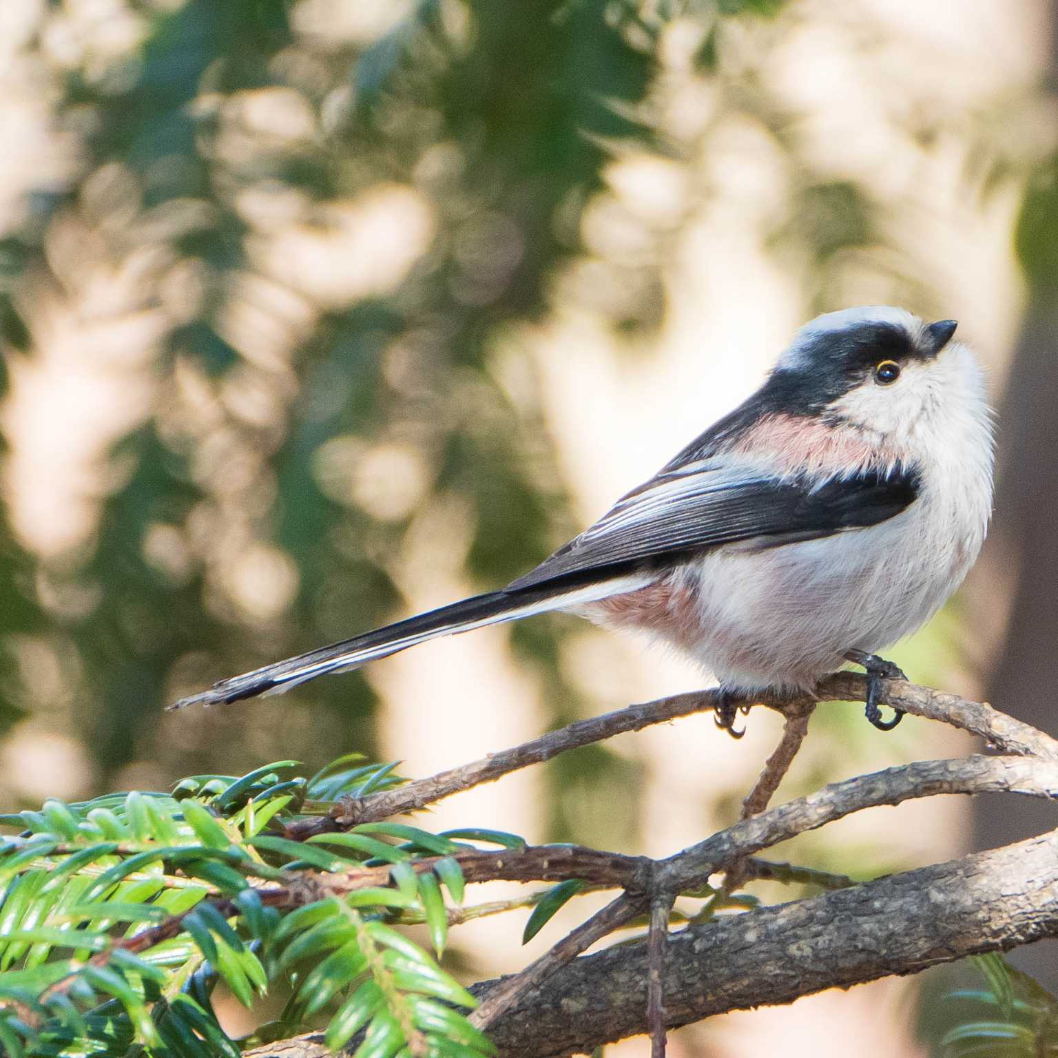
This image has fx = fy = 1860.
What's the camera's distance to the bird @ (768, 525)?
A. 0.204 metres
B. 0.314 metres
B

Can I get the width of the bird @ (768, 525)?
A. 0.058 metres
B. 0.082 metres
A

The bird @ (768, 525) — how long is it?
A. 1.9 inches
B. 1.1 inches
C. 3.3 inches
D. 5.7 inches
D

